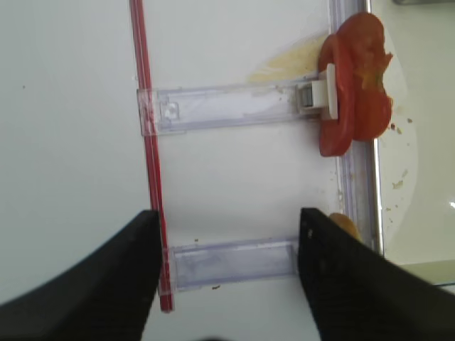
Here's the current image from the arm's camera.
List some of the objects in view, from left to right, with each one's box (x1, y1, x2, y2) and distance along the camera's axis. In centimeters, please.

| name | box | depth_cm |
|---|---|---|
| red plastic strip | [129, 0, 173, 313] | 29.1 |
| white plastic clip | [296, 64, 338, 120] | 25.8 |
| red tomato | [318, 35, 354, 156] | 25.8 |
| red tomato | [336, 13, 392, 141] | 25.2 |
| orange food piece | [353, 80, 392, 141] | 25.1 |

